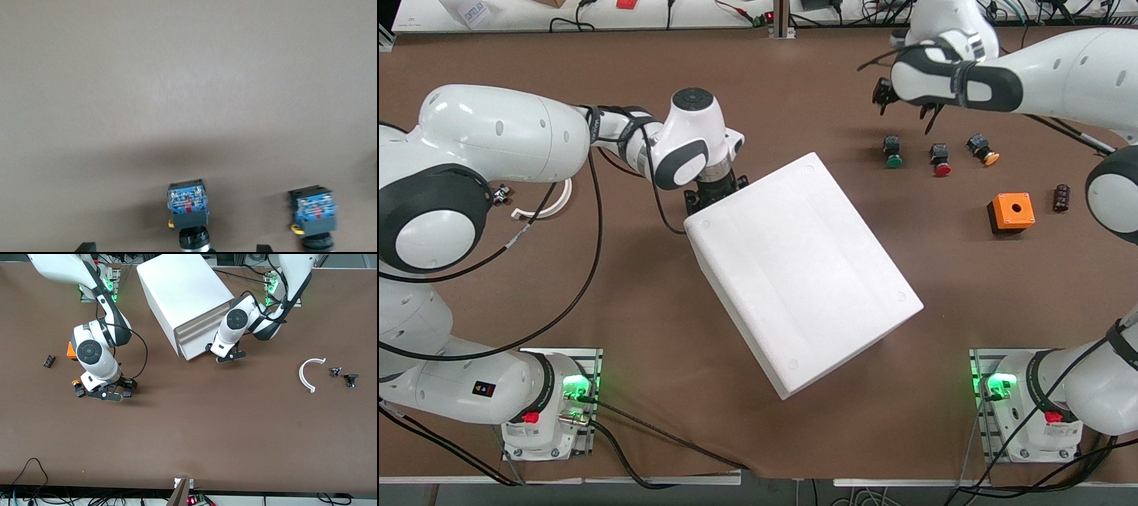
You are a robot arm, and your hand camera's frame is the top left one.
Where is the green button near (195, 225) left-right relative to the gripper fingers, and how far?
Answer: 1.0 cm to the right
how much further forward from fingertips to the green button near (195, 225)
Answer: Approximately 9.0 cm
